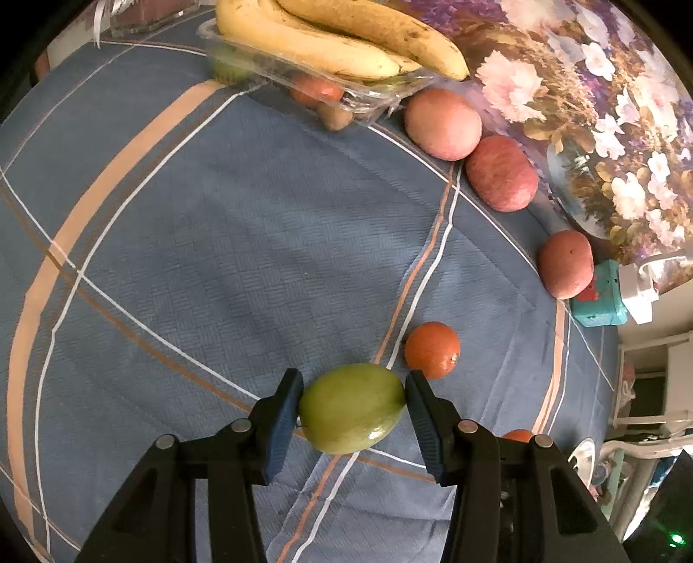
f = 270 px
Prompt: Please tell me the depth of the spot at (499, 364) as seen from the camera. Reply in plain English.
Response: The spot at (499, 364) lies at roughly 198mm from the camera.

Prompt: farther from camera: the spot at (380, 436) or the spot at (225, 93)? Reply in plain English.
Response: Between the spot at (380, 436) and the spot at (225, 93), the one lying at greater depth is the spot at (225, 93).

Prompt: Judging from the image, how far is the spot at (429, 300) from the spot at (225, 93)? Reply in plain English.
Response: The distance from the spot at (429, 300) to the spot at (225, 93) is 233mm.

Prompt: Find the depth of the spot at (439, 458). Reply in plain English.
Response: The spot at (439, 458) is at a depth of 65mm.

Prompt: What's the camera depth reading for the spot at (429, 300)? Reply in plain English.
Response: Measured from the camera, the spot at (429, 300) is 180mm away.

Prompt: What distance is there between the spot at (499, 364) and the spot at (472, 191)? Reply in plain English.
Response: Between the spot at (499, 364) and the spot at (472, 191), the distance is 165mm.

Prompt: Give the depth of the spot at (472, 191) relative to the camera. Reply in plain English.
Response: The camera is separated from the spot at (472, 191) by 226mm.

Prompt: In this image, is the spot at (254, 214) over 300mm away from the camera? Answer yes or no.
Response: no

